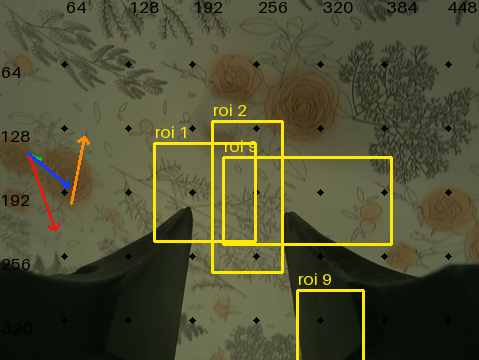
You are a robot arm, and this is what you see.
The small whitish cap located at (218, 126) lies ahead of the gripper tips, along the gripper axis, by 6 cm.
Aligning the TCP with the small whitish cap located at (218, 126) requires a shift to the left.
